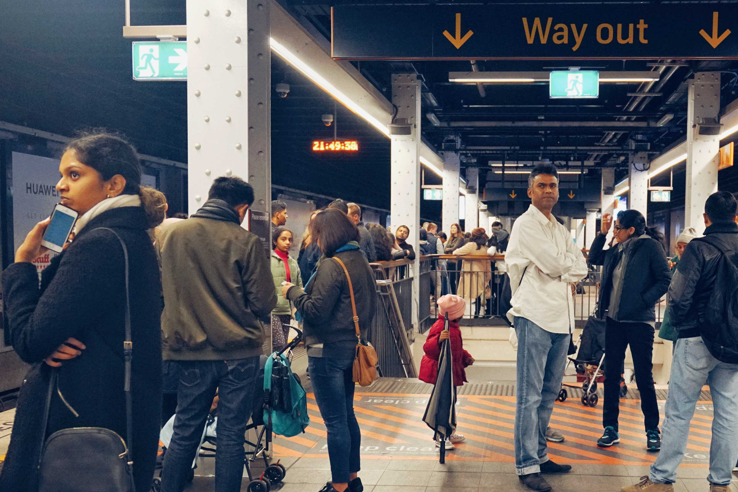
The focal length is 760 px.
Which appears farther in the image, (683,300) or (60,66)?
(60,66)

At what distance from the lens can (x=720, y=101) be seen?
43.5ft

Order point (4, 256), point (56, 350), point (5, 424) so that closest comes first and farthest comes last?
point (56, 350) → point (5, 424) → point (4, 256)

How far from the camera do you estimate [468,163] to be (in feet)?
87.7

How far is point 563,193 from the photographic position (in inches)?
1353

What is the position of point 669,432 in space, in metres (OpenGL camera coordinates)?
(1.80, -1.11, -4.31)

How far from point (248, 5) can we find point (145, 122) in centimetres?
681

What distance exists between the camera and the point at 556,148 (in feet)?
75.4

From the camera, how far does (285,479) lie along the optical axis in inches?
195

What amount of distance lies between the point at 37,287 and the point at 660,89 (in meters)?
13.7

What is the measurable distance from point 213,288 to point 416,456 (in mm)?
2303

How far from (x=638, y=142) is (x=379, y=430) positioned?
16.9m

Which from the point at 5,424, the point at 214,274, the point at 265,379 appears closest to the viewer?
the point at 214,274

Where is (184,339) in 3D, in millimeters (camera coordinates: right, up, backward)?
(-896, -470, -3868)

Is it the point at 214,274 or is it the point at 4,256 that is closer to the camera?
the point at 214,274

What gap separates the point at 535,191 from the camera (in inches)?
188

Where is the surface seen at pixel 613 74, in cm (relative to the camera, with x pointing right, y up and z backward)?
(318, 223, -981)

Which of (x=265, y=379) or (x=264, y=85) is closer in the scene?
(x=265, y=379)

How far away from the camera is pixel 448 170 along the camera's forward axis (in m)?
20.9

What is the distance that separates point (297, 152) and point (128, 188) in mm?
18020

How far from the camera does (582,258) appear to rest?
492 centimetres

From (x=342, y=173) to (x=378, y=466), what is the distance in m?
19.7

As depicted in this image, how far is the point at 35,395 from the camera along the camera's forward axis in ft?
7.32
